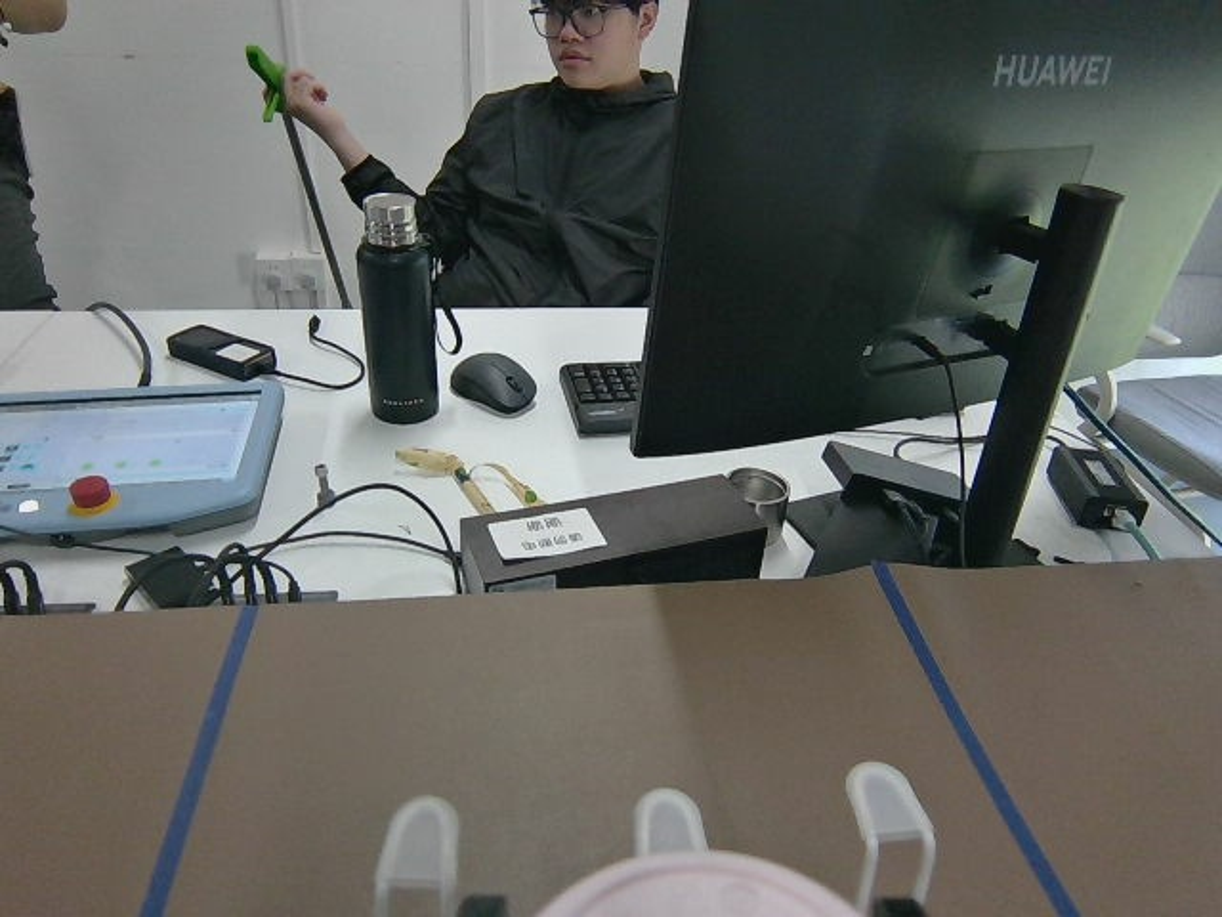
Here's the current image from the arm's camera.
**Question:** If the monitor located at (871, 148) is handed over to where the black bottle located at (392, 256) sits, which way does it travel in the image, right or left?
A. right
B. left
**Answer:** B.

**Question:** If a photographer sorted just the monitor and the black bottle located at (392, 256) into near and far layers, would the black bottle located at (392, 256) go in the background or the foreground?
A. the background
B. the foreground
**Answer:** A.

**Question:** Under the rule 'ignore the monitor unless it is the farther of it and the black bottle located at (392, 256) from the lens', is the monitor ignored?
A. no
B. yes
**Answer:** B.

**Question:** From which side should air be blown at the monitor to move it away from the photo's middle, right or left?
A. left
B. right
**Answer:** A.

